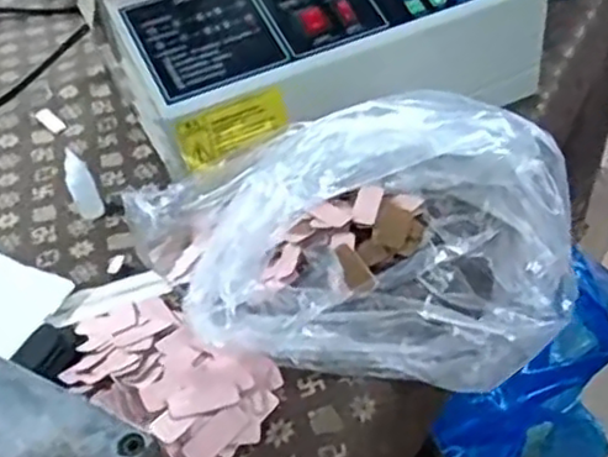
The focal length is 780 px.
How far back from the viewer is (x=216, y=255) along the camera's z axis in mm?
583

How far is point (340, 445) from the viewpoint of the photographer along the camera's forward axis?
0.565 m

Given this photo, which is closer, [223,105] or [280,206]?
[280,206]

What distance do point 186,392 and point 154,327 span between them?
0.081 meters

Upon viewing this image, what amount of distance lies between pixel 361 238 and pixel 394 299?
7.4 centimetres

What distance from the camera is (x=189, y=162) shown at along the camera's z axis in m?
0.698

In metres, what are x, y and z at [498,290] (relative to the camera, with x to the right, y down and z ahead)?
(0.178, 0.057, 0.695)

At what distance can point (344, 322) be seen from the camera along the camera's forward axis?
61.7 centimetres

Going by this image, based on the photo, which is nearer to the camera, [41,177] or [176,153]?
[176,153]

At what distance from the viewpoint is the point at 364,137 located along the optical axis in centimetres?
61.5

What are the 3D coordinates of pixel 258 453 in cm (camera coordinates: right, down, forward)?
(-3.2, 16.3, 56.7)

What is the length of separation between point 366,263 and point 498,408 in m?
0.420

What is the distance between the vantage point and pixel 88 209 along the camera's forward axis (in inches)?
30.67

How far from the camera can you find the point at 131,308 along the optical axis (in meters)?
0.682

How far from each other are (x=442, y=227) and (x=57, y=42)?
1.834 feet

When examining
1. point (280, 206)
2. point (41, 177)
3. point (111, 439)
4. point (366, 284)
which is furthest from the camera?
point (41, 177)

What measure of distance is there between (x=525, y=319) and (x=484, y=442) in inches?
14.45

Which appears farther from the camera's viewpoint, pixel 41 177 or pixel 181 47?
pixel 41 177

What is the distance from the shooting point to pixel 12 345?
0.674 metres

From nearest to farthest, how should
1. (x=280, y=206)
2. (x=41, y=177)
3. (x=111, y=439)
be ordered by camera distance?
(x=111, y=439) < (x=280, y=206) < (x=41, y=177)

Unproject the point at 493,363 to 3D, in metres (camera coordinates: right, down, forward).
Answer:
(0.170, 0.121, 0.682)

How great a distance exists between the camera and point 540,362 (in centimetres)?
115.9

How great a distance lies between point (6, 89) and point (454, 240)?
0.560 meters
